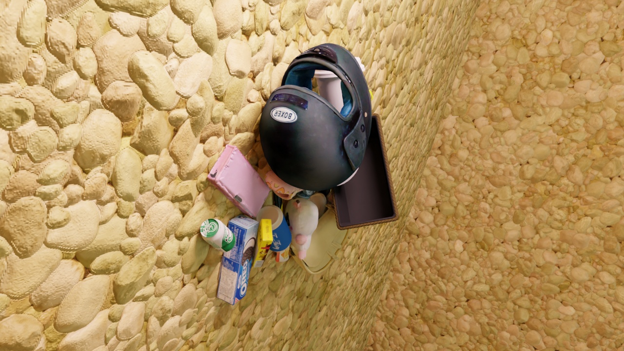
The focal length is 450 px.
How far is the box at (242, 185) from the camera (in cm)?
103.2
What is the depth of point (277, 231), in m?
1.171
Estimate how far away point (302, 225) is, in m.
1.254
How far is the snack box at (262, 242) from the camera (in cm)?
112.1
